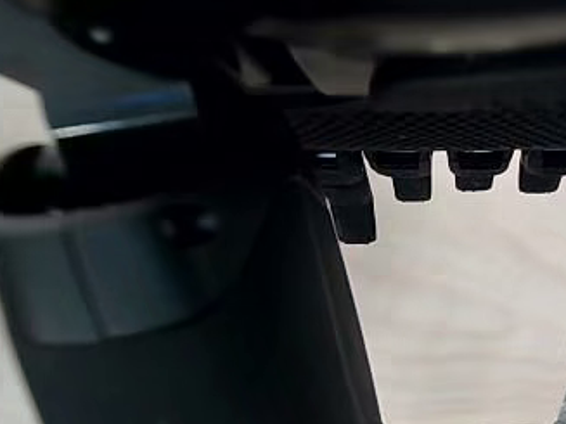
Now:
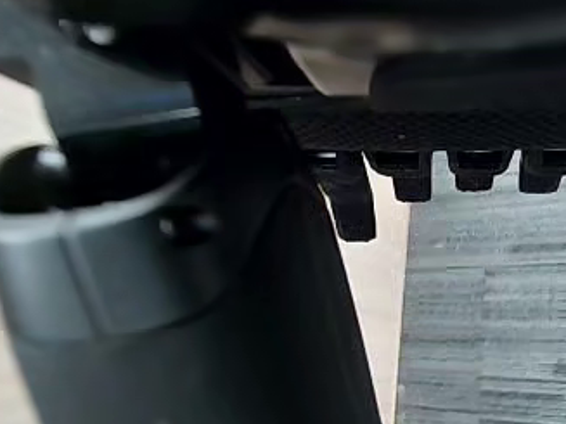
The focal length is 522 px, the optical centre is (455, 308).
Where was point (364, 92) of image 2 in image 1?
on the gripper
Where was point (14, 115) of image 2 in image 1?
out of view
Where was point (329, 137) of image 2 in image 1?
on the gripper
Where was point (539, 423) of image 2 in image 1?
out of view
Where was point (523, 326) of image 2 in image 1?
out of view
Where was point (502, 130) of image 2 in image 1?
on the gripper
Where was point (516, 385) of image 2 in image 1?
out of view
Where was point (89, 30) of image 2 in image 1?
on the gripper
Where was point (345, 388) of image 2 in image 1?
on the gripper
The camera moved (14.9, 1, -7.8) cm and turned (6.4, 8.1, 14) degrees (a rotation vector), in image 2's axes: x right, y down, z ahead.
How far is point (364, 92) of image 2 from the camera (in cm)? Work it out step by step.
Same point in image 1: it moves with the camera, so can't triangulate
Estimated depth ≈ 5.9 cm
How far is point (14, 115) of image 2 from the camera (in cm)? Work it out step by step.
Same point in image 1: out of view, so can't triangulate
Estimated depth ≈ 28.9 cm
